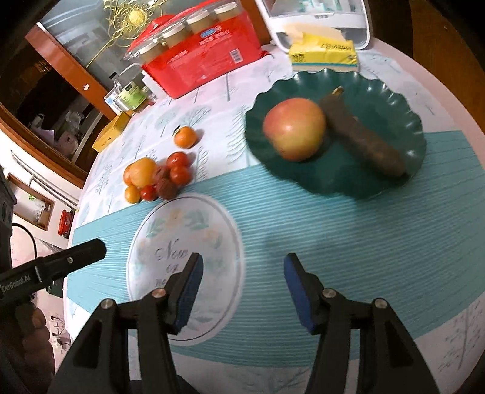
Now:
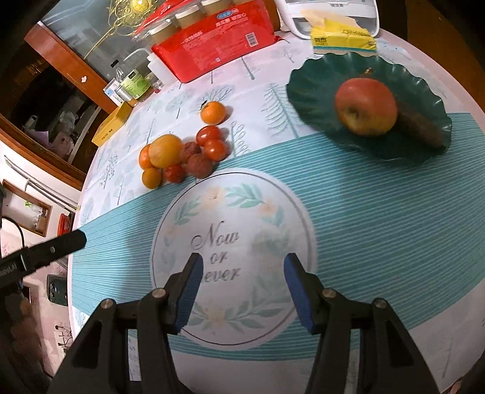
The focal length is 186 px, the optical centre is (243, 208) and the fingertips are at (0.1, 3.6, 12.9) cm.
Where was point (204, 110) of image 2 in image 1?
[177, 135]
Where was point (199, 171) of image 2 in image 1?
[166, 194]
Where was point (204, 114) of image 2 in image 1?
[177, 139]
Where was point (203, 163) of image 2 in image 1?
[169, 187]
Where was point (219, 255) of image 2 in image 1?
[172, 267]
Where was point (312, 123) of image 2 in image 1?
[258, 152]
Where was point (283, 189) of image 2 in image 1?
[226, 216]
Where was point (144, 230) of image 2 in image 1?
[124, 239]
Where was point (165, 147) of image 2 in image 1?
[142, 170]
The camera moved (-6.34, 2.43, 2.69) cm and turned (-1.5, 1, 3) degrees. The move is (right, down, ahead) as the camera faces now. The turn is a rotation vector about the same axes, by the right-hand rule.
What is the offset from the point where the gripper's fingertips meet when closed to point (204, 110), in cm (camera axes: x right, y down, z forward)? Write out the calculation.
Match in image 1: (177, 135)
Lens distortion: too large to triangulate
Depth by eye: about 24.3 cm
Right of the camera: about -5.7 cm
Down from the camera: about -14.6 cm
From the fingertips = (right, down, depth) - fingertips = (-5.7, -14.6, 24.3) - (0.1, 3.6, 12.9) = (-5.8, -18.2, 11.4) cm
Between the fingers? no
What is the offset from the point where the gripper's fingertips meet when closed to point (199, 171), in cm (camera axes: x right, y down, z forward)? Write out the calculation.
Match in image 1: (166, 194)
Lens distortion: too large to triangulate
Depth by eye: about 21.4 cm
Right of the camera: about -5.2 cm
Down from the camera: about -4.4 cm
From the fingertips = (right, down, depth) - fingertips = (-5.2, -4.4, 21.4) - (0.1, 3.6, 12.9) = (-5.3, -8.0, 8.5) cm
Between the fingers? no
